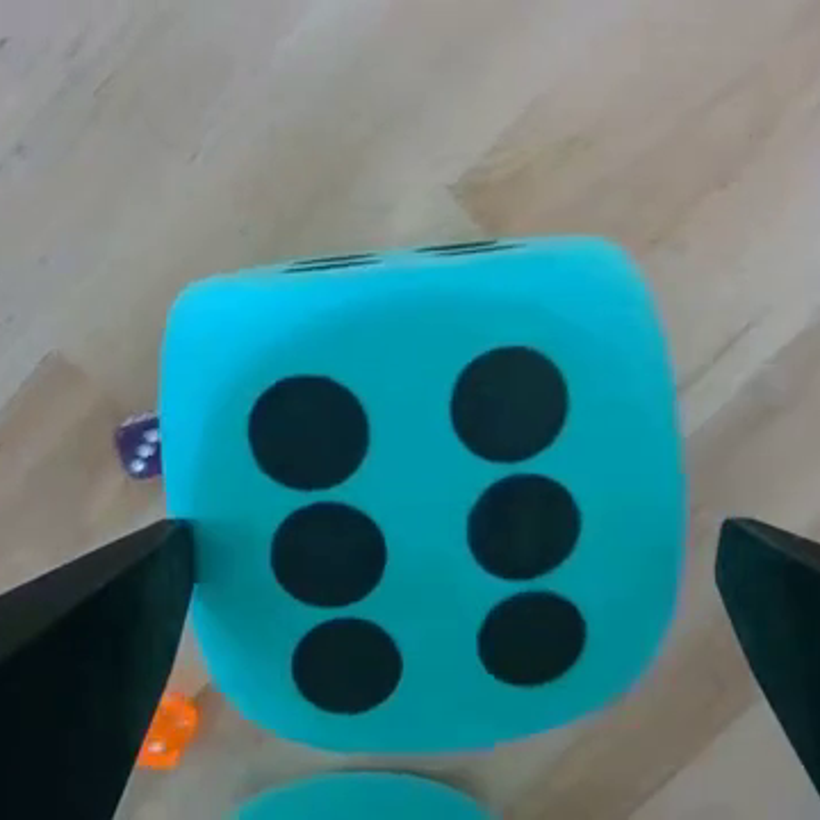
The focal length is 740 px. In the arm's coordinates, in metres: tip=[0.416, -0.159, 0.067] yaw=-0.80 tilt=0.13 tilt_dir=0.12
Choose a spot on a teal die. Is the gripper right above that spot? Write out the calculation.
Teal die: at (420, 493)
Spot straight below the gripper: (456, 536)
Gap right in the image: about -0.005 m
Gap up in the image: about 0.006 m
Image right, in the arm's axes = (cos(yaw), sin(yaw)) = (cos(-0.80), sin(-0.80)) = (0.697, -0.717)
Image up, in the arm's axes = (-sin(yaw), cos(yaw)) = (0.717, 0.697)
Move = gap right * image right + gap up * image up = -0.005 * (0.697, -0.717) + 0.006 * (0.717, 0.697) = (0.001, 0.008) m
Goal = tip + move = (0.416, -0.159) + (0.001, 0.008) = (0.417, -0.151) m
Length of the move = sqrt(0.001^2 + 0.008^2) = 0.008 m
Lined up (within 0.02 m)? 0.008 < 0.02, so yes
